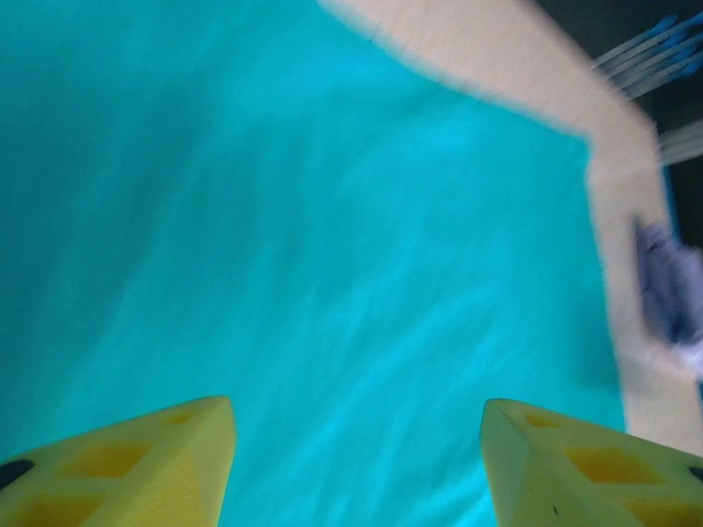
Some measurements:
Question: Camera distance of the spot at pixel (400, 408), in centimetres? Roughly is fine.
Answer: 25

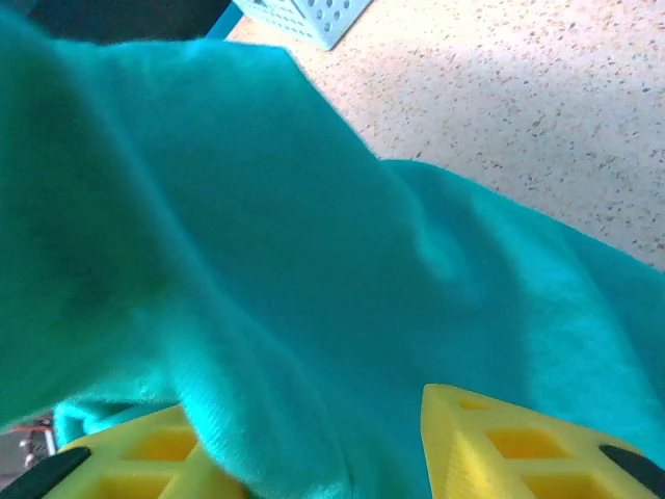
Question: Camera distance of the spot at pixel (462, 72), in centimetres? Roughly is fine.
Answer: 33

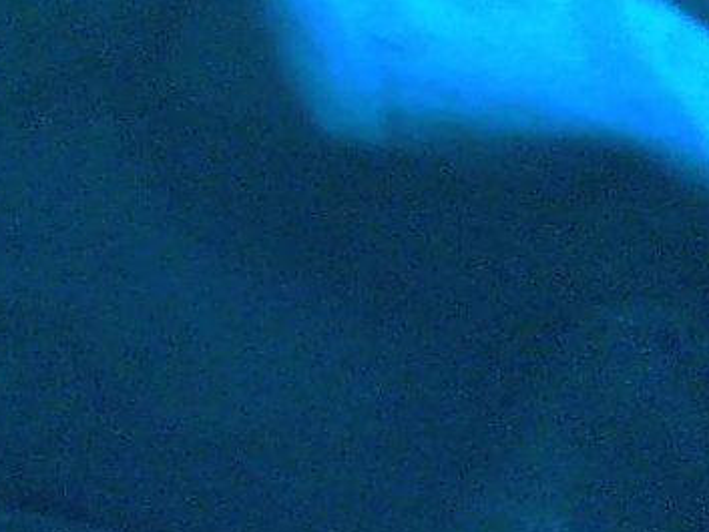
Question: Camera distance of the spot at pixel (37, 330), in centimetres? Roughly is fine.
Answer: 10

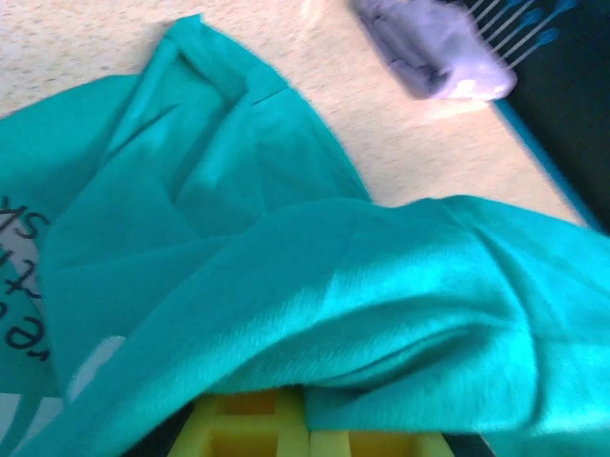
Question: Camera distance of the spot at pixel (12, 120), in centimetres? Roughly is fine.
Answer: 22

